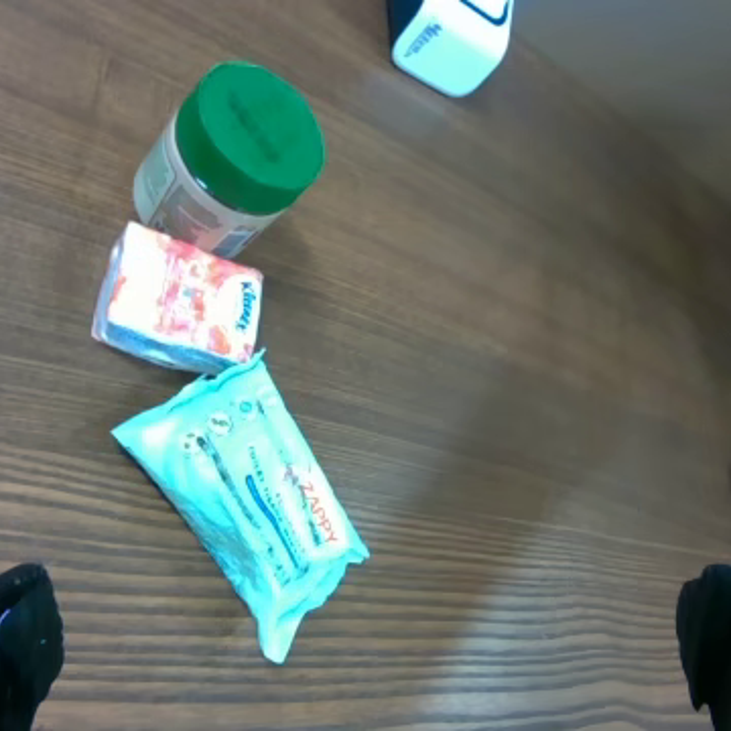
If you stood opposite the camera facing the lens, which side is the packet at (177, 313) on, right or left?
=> Right
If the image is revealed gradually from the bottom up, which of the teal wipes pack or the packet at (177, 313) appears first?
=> The teal wipes pack
